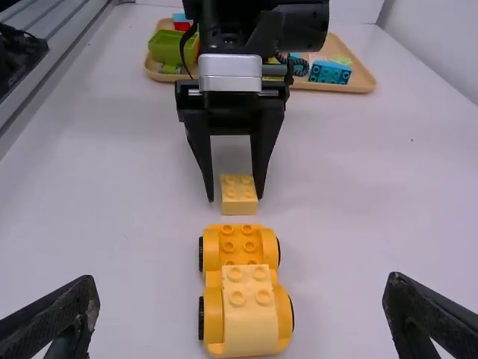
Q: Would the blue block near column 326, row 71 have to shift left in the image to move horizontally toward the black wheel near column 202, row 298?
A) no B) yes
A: B
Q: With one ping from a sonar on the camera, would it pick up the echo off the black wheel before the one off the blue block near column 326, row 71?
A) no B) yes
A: B
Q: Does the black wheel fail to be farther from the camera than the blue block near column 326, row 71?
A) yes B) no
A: A
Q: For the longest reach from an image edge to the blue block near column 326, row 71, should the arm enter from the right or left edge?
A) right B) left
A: B
